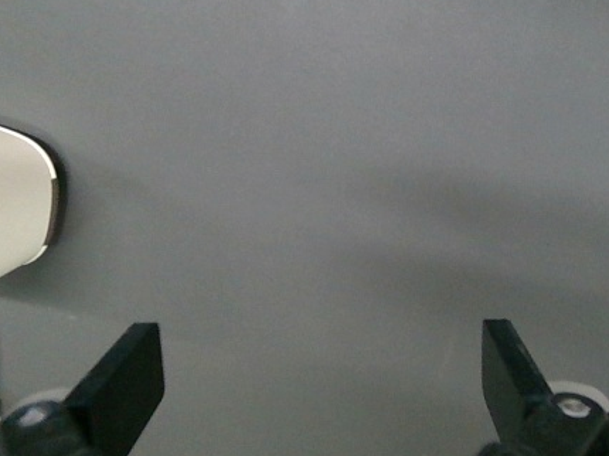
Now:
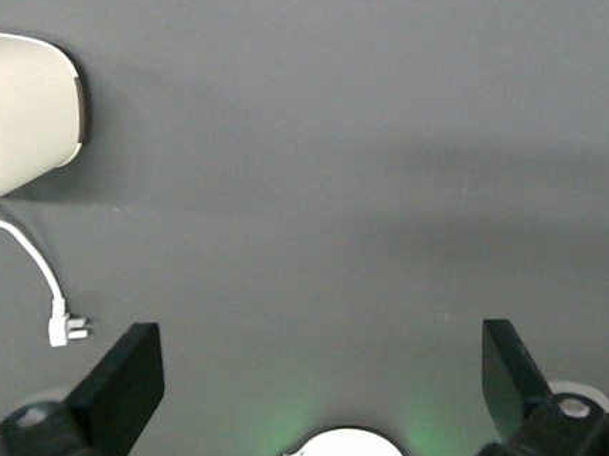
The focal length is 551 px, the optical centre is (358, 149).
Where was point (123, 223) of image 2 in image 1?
[78, 331]
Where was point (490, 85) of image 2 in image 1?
[489, 254]
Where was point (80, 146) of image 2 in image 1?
[45, 248]
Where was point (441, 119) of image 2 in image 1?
[432, 280]
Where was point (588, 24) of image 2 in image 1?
[601, 208]
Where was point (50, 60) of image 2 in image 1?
[29, 159]
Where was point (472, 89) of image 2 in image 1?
[469, 255]
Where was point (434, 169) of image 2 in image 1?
[417, 330]
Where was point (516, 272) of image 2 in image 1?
hidden
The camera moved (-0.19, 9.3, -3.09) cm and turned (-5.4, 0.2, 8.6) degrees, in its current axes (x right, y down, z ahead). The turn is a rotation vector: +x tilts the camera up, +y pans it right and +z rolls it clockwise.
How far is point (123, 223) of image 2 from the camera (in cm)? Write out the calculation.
Same point in image 1: (78, 331)
Lens distortion: small
Corrected for the turn = (78, 331) rotated by (5.4, -0.2, -8.6) degrees = (110, 314)
Disparity in y = 314 - 223 = 91 px
Pixels from centre = 314 - 149 = 165 px
Depth = (focal length * move down - pixels from centre * move ahead) / disparity = (551 * 9.3 - 165 * (-3.09)) / 91 = (5124.3 - (-509.85)) / 91 = 5634.15 / 91 = 61.9 cm
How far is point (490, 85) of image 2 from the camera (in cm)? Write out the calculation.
Same point in image 1: (489, 254)
Lens distortion: small
Corrected for the turn = (489, 254) rotated by (5.4, -0.2, -8.6) degrees = (496, 181)
Disparity in y = 181 - 85 = 96 px
Pixels from centre = 181 - 149 = 32 px
Depth = (focal length * move down - pixels from centre * move ahead) / disparity = (551 * 9.3 - 32 * (-3.09)) / 96 = (5124.3 - (-98.88)) / 96 = 5223.18 / 96 = 54.4 cm
